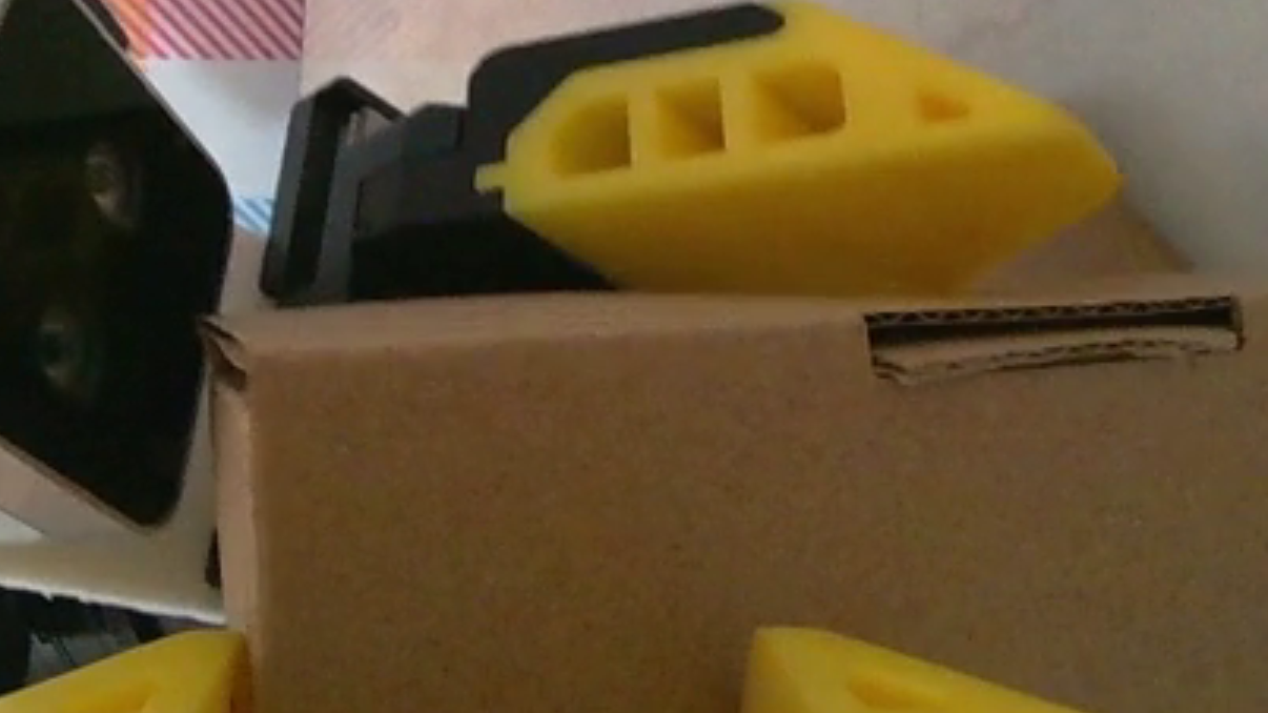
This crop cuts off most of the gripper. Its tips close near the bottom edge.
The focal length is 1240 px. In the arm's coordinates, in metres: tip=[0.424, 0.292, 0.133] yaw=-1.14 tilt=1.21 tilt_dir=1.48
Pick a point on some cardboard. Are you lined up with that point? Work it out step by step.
Cardboard: pixel (1174, 506)
Where the gripper would land if it went straight down: (503, 695)
Error right in the picture: about 0.013 m
Error up in the picture: about 0.012 m
Picture right, in the arm's axes = (cos(yaw), sin(yaw)) = (cos(-1.14), sin(-1.14)) = (0.418, -0.909)
Picture up, in the arm's axes = (-sin(yaw), cos(yaw)) = (0.909, 0.418)
Move = error right * picture right + error up * picture up = 0.013 * (0.418, -0.909) + 0.012 * (0.909, 0.418) = (0.016, -0.007) m
Goal = tip + move = (0.424, 0.292) + (0.016, -0.007) = (0.440, 0.285) m
Length of the move = sqrt(0.016^2 + (-0.007)^2) = 0.017 m
Lined up (within 0.02 m)? 0.017 < 0.02, so yes
